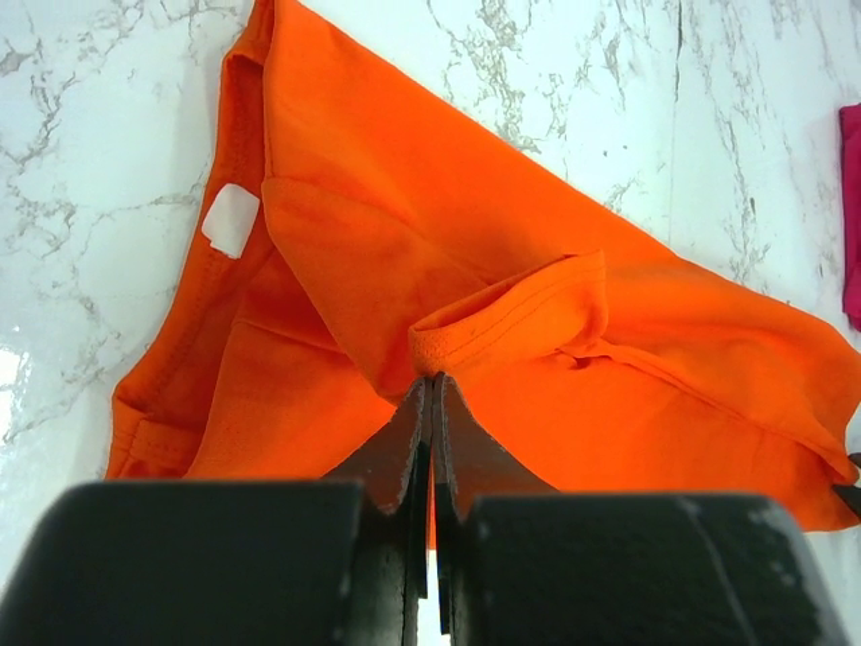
Moving the small white tag @ (229,221) which way, right or left, would make it less off-centre in the picture?
right

To nudge the small white tag @ (229,221) with the gripper, which way should the gripper head, right or left, from the camera's view?
left

